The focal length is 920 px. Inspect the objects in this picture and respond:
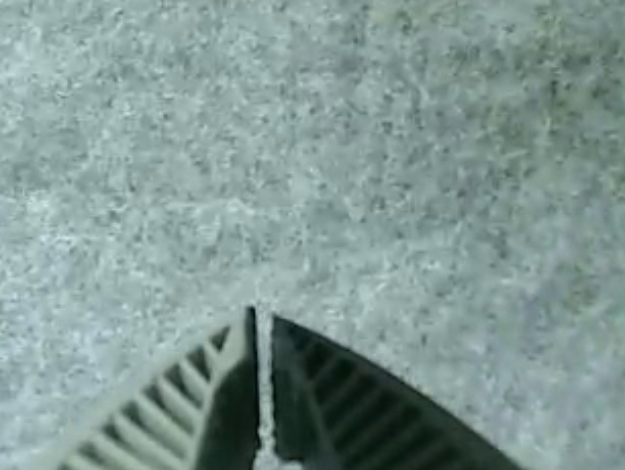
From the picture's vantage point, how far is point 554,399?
0.181 m

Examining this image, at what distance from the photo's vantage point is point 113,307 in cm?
19.2

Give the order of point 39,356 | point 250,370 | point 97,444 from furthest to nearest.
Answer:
point 39,356
point 250,370
point 97,444

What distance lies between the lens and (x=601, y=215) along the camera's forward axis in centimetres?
17.5

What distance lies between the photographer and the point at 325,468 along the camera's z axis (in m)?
0.107

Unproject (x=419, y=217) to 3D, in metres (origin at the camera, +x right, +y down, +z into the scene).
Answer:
(0.021, -0.003, 0.180)

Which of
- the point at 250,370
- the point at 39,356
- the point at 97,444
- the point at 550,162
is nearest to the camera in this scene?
the point at 97,444

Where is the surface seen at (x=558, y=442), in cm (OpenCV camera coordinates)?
(4.8, 4.1, 18.2)

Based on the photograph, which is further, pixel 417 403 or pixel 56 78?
pixel 56 78

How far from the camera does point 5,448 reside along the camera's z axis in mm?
200

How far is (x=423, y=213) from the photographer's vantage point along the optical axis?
18.0 cm

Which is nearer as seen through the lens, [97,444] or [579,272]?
[97,444]

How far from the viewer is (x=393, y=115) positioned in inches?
7.00

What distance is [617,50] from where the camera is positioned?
6.69 inches

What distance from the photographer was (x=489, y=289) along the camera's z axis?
180 mm

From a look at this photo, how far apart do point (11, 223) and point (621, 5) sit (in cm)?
12.8

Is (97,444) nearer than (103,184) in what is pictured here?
Yes

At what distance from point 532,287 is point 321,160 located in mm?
48

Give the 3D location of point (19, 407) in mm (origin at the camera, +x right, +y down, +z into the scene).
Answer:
(-62, 36, 198)

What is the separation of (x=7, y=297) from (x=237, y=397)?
0.092 m

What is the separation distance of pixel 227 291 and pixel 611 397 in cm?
7.8

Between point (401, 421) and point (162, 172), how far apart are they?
9.2 cm

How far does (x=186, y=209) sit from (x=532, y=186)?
0.068 m
